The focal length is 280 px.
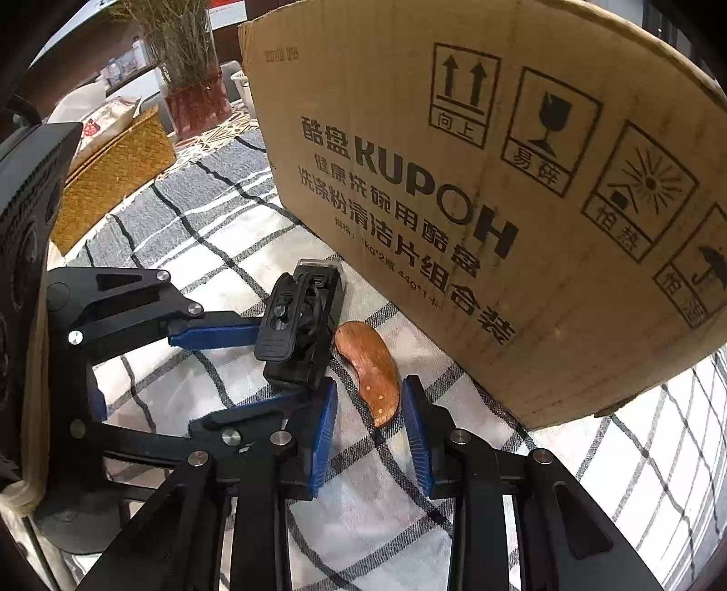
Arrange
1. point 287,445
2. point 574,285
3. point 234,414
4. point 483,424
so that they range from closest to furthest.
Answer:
point 574,285 → point 287,445 → point 234,414 → point 483,424

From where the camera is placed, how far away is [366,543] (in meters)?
0.096

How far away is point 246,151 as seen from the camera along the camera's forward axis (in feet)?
0.890

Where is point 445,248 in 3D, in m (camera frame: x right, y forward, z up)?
(0.026, 0.089, 0.021)

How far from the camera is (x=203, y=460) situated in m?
0.064

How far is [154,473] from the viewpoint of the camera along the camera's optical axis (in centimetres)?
10.6

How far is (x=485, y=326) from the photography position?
9.7 centimetres

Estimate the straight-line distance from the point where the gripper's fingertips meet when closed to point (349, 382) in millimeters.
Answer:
13

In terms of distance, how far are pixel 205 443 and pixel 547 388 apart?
0.414 ft

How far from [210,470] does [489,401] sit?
12.6 centimetres

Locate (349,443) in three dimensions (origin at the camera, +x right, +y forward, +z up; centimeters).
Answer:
(-0.9, 12.2, -6.1)

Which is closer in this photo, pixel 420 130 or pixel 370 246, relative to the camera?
pixel 420 130

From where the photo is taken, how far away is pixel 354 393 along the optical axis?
13.5 cm

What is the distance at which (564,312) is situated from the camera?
6.2 centimetres

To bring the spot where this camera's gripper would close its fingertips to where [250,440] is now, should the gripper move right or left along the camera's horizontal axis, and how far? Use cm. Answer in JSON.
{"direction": "left", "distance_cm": 4.7}

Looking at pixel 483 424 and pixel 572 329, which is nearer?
pixel 572 329

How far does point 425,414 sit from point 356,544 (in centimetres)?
7.6

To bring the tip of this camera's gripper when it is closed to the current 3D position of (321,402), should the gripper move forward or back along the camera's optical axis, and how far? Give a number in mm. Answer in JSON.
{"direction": "back", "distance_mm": 28}

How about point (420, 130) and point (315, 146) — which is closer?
point (420, 130)

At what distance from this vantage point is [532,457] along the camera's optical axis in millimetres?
63

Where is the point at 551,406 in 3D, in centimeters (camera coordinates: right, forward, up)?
(7.2, 8.8, -3.6)

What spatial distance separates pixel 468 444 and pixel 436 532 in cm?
6.7

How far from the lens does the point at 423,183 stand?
0.250 feet

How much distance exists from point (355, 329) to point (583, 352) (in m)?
0.104

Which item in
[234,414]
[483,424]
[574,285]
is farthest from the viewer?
[483,424]

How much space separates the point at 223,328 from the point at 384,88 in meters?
0.116

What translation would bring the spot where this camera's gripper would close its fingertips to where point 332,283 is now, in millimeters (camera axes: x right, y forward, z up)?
(-19, 13, 51)
